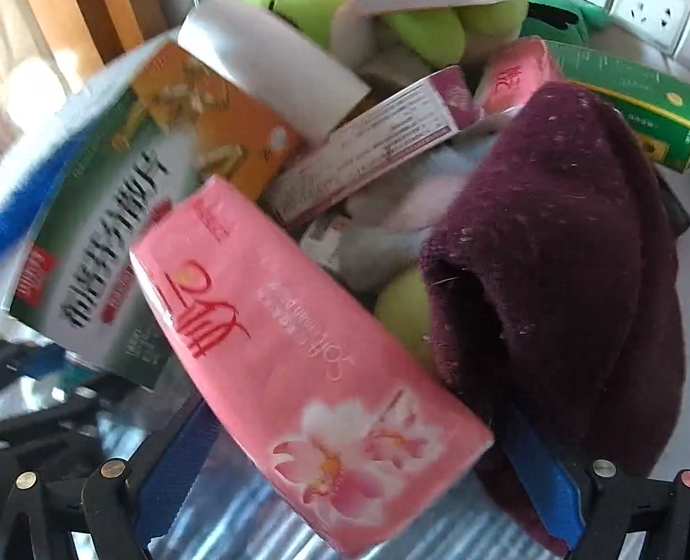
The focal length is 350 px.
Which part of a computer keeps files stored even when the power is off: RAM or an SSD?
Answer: An SSD
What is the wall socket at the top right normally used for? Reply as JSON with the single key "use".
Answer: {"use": "supplying electricity to plugged-in devices"}
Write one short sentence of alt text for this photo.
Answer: A gripper reaches over a jumble of boxes, packs, soft toys and a cloth.
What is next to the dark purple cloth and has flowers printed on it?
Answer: A pink tissue pack
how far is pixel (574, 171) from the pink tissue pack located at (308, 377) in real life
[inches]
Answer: 3.3 in or so.
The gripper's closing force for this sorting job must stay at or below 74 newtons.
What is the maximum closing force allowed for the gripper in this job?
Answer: 74 newtons
